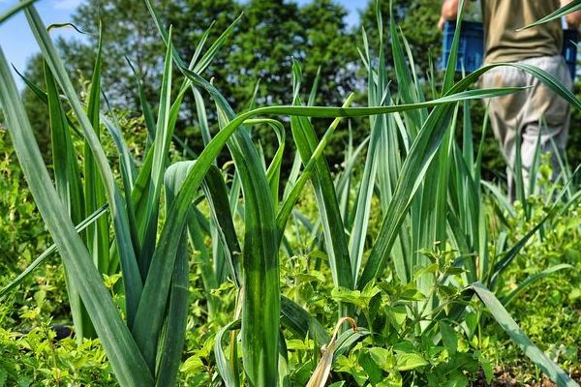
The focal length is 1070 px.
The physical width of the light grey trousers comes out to 36 cm.
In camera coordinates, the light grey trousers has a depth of 483 cm.
